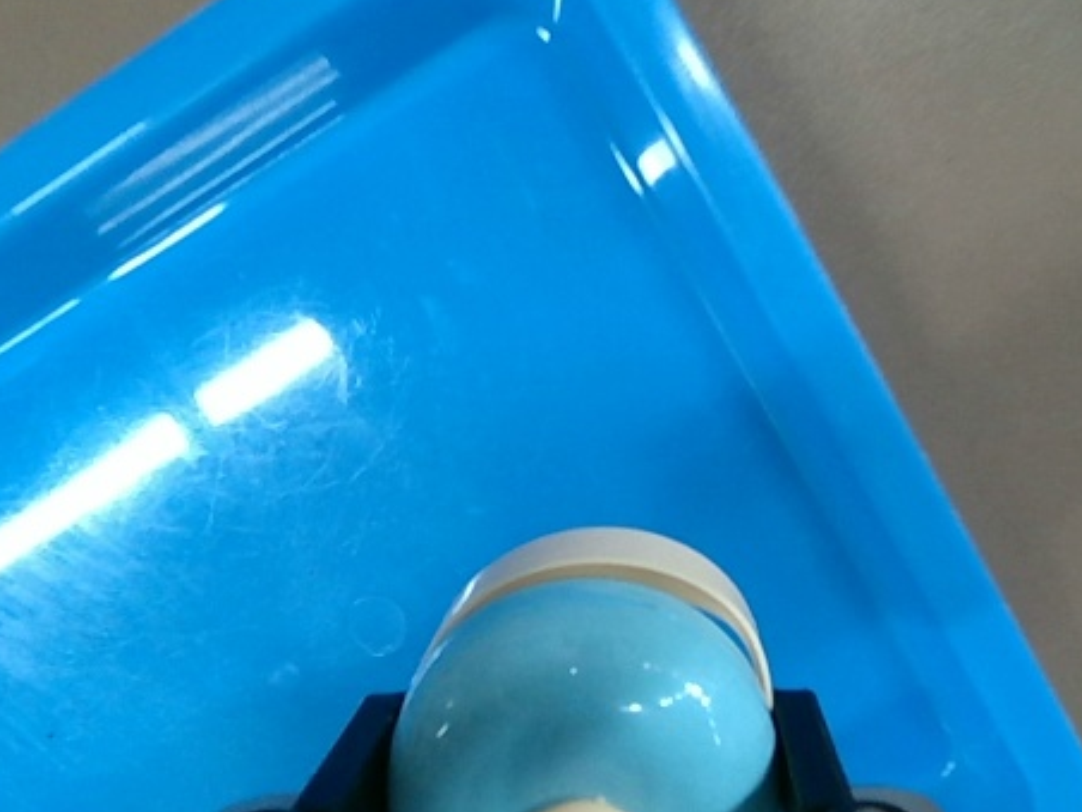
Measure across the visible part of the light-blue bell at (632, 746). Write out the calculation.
Physical size ≈ 5.3 cm
Edge pixels: (393, 746), (774, 746)
Size in pixels = 774 - 393 = 381 px
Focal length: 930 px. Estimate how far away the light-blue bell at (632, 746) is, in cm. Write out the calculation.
Depth = focal length · physical size / size in pixels = 930 · 5.3 / 381 = 12.9 cm
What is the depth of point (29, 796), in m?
0.249
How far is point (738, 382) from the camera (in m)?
0.219
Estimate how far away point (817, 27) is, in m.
0.206
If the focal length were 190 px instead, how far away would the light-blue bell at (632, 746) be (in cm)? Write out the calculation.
Depth = focal length · physical size / size in pixels = 190 · 5.3 / 381 = 2.6 cm
